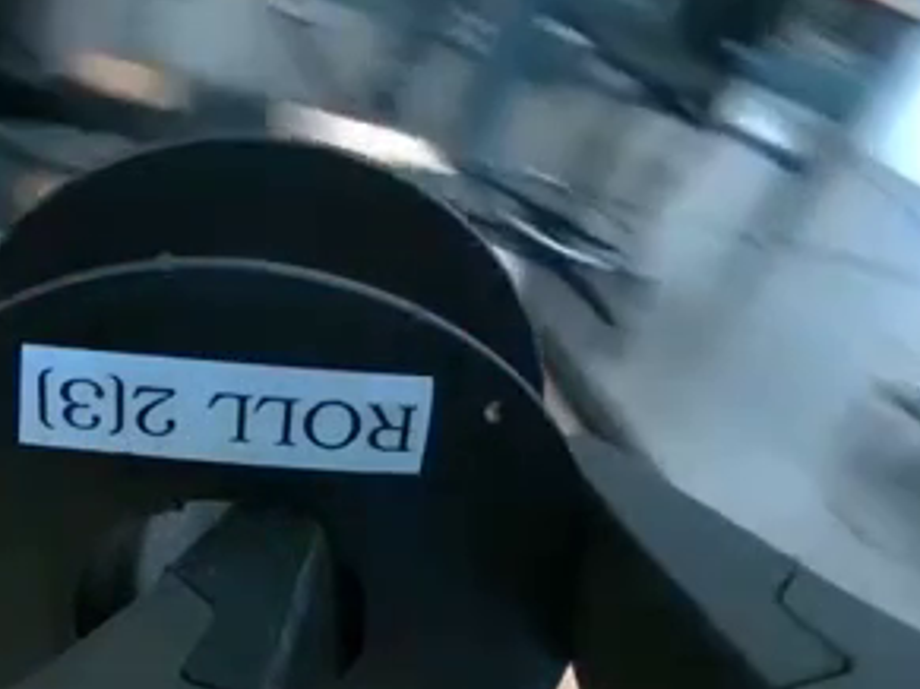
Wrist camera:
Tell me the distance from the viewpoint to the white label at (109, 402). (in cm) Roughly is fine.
roughly 9 cm

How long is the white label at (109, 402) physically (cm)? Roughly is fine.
roughly 3 cm

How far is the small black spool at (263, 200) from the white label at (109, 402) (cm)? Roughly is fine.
roughly 3 cm

